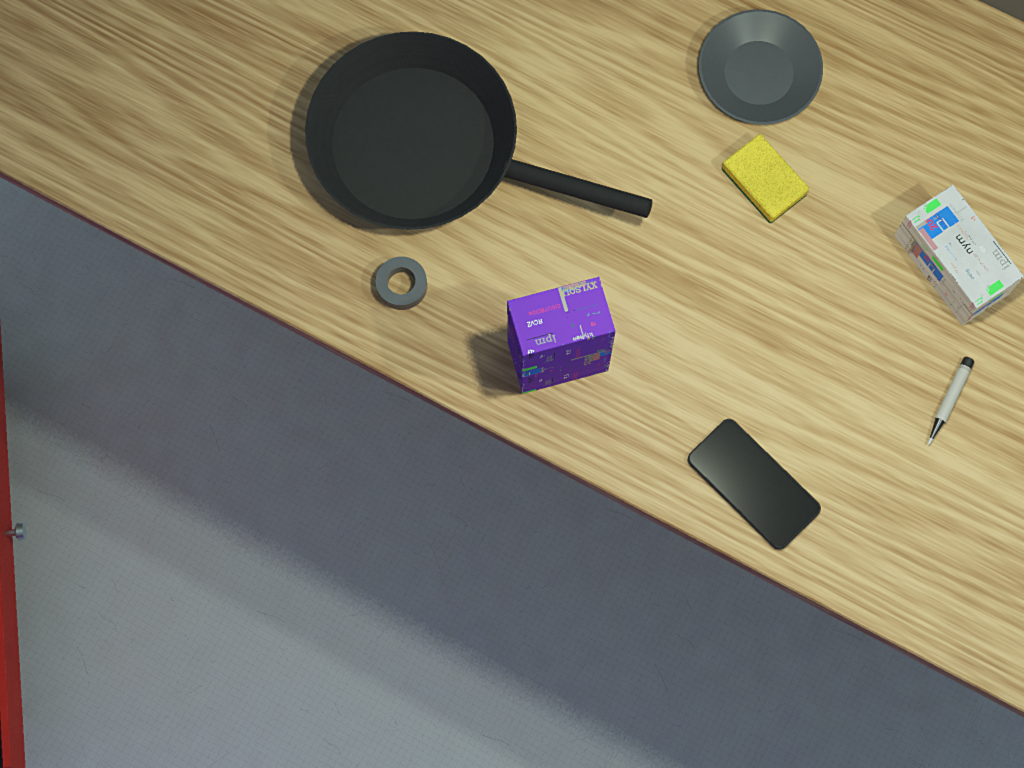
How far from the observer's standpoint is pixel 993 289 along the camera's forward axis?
6.823 feet

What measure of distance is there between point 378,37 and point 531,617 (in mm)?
1088

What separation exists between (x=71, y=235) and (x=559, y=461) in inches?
51.11

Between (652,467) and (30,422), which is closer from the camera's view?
(652,467)

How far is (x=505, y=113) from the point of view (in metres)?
2.172

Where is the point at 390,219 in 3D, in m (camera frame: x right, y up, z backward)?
(-0.137, 0.186, -2.156)

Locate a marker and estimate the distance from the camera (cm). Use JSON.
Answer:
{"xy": [951, 395], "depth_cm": 210.8}

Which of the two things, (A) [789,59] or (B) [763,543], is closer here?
(B) [763,543]

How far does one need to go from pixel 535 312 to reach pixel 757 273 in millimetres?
316

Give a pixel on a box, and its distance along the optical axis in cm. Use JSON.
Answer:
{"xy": [560, 334], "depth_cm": 197.1}

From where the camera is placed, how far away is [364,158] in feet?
7.182

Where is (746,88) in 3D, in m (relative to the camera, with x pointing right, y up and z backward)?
(0.272, 0.343, -2.210)

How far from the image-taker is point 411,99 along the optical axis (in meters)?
2.207

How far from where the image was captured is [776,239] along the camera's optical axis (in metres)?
2.168

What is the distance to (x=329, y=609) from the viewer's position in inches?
115.96

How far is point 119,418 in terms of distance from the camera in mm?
3022

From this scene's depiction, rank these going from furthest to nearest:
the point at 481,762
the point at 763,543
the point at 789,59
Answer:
1. the point at 481,762
2. the point at 789,59
3. the point at 763,543

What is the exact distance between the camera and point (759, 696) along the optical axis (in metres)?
2.911

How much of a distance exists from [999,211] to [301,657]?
1312 mm
